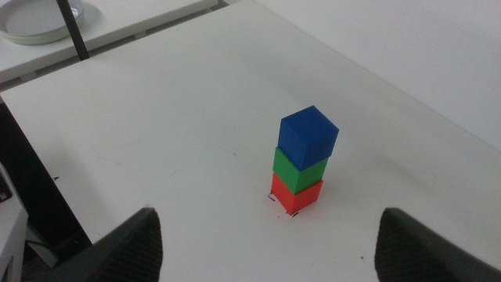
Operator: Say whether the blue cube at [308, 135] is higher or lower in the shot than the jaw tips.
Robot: higher
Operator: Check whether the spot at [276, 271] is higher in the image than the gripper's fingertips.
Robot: no
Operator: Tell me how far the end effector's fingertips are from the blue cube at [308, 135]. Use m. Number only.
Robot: 0.289
